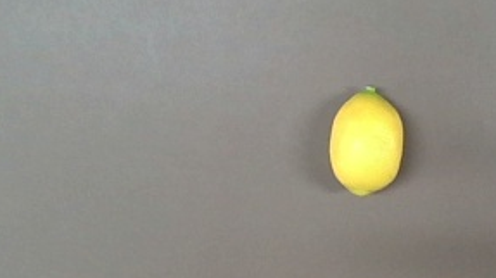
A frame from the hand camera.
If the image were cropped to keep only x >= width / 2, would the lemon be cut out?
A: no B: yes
A
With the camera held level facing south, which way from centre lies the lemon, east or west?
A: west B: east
A
